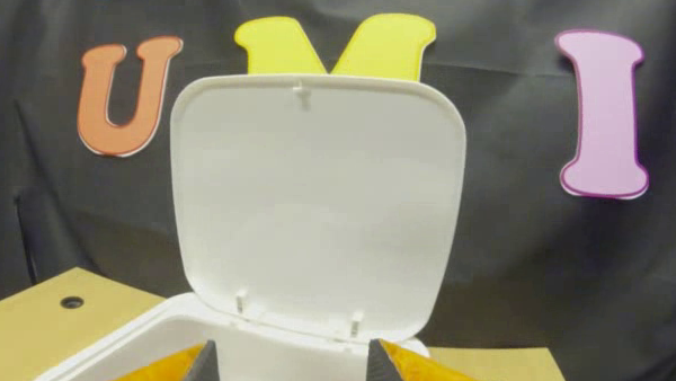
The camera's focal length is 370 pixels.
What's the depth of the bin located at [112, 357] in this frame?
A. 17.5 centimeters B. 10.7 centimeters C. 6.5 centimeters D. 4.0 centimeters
A. 17.5 centimeters
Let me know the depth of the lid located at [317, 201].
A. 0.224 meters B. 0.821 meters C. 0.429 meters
A. 0.224 meters
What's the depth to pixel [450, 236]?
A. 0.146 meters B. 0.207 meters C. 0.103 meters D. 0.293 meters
B. 0.207 meters
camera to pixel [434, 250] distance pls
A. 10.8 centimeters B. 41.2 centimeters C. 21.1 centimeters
C. 21.1 centimeters
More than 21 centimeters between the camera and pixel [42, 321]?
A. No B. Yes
B. Yes
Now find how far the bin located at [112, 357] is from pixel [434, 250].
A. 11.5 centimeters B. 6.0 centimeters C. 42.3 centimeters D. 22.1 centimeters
D. 22.1 centimeters
